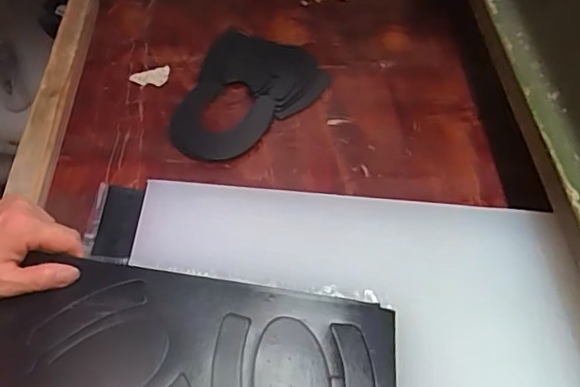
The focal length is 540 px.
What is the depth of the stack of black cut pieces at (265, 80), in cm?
59.8
